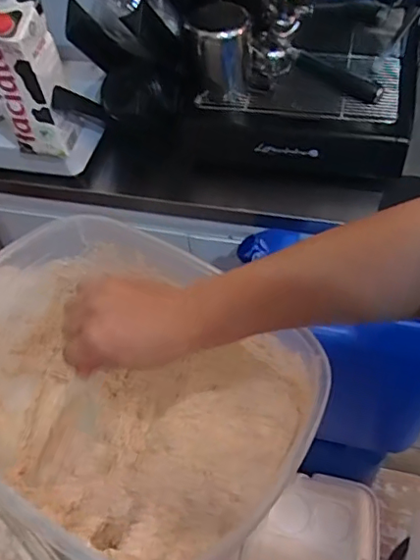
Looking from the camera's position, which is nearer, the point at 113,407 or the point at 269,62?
the point at 113,407

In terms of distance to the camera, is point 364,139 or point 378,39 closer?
point 364,139

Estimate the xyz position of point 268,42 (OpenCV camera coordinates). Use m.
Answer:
(0.089, -0.355, 0.817)

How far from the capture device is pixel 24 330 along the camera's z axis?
2.013ft

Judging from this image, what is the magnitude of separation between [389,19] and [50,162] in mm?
574

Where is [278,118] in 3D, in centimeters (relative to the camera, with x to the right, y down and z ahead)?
(9.9, -23.2, 78.2)

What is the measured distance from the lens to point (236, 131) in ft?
2.634

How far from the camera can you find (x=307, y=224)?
2.597 ft

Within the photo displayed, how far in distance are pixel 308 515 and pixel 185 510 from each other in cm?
60.2

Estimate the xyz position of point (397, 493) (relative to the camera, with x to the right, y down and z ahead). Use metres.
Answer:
(0.447, 0.508, 1.280)

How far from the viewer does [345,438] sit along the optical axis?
943 millimetres

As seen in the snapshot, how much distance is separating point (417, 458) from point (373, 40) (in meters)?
0.965

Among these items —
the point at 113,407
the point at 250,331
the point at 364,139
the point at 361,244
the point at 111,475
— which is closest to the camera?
the point at 361,244

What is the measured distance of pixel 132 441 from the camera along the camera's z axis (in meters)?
0.571

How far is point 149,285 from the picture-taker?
46.0cm

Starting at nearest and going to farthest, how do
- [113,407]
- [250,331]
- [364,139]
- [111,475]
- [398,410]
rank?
[250,331] < [111,475] < [113,407] < [364,139] < [398,410]

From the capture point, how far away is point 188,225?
880 mm

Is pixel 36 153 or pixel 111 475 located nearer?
pixel 111 475

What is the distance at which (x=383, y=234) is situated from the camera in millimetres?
382

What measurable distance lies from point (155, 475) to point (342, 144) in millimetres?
501

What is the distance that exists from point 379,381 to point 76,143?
58.8 centimetres

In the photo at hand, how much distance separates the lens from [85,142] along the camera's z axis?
84.2cm

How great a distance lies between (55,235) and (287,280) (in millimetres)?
283
